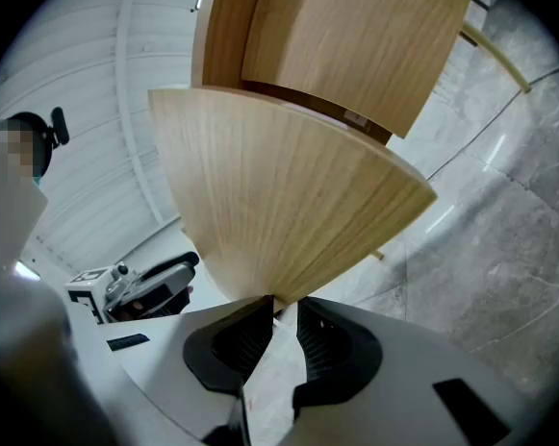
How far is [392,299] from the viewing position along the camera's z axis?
1.279ft

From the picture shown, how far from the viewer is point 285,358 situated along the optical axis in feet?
2.438

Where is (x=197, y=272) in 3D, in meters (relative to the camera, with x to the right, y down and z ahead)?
(-1.400, 0.838, 2.228)

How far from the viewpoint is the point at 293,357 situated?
2.191ft

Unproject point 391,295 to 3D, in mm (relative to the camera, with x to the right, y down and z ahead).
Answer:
(400, 260, 407)

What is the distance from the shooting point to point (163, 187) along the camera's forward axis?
225.4 cm

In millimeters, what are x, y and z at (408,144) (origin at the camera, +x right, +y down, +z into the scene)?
(1174, -732, 966)

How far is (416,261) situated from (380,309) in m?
0.214

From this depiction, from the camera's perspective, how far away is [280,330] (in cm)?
131.7

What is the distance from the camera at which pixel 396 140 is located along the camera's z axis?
1.047 metres

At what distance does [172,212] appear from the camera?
8.773 feet

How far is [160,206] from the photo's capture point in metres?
2.387

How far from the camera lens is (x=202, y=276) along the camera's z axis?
2.212 meters
